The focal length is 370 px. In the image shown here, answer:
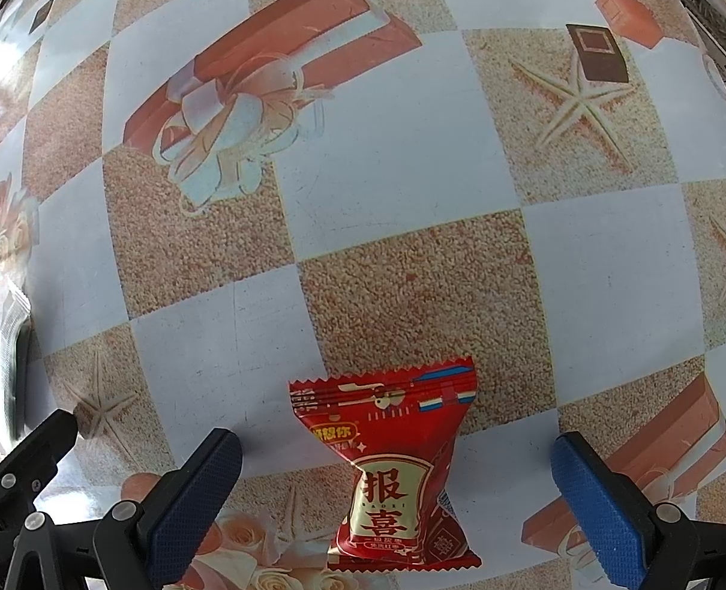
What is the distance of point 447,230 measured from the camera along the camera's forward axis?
104mm

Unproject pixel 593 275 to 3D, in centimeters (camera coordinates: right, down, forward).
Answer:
(7.3, -0.7, 10.1)

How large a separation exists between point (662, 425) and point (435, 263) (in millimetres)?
110

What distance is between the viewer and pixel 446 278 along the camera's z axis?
0.105 m

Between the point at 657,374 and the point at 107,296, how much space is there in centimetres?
20.4

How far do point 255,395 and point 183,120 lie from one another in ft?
0.316

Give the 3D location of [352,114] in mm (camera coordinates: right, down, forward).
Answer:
(-4, -55, 104)

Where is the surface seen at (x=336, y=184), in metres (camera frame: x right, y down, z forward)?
(-0.008, -0.032, 0.106)

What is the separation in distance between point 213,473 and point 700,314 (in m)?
0.179

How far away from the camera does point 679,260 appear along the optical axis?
0.098 m

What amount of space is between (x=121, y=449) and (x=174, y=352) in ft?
0.184

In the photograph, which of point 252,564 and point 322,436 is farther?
point 252,564

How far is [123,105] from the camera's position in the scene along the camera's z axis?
0.358 feet

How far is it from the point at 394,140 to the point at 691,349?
0.435 ft

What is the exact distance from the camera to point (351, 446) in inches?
3.51

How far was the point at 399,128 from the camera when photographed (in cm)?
10.3

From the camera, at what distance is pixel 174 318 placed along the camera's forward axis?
0.112m

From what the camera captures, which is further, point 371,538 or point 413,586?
point 413,586

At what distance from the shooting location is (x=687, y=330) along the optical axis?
99 millimetres

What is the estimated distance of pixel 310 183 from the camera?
10.6cm
